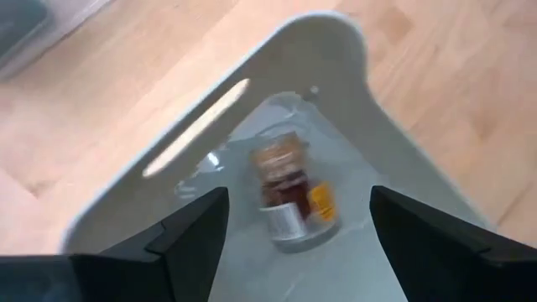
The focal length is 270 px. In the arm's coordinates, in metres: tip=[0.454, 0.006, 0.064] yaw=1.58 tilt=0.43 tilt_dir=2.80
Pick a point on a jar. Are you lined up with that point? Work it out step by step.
Jar: at (285, 197)
Where the gripper would land: (278, 192)
Error right in the picture ≈ 0.004 m
Error up in the picture ≈ -0.003 m
Picture right, in the arm's axes = (cos(yaw), sin(yaw)) = (cos(1.58), sin(1.58)) = (-0.009, 1.000)
Picture up, in the arm's axes = (-sin(yaw), cos(yaw)) = (-1.000, -0.009)
Move = error right × picture right + error up × picture up = 0.004 × (-0.009, 1.000) + (-0.003) × (-1.000, -0.009) = (0.003, 0.004) m
New position = tip + move = (0.454, 0.006) + (0.003, 0.004) = (0.457, 0.010) m
Length of the move = √(0.003² + 0.004²) = 0.005 m
Lined up (within 0.02 m)? 0.005 < 0.02, so yes
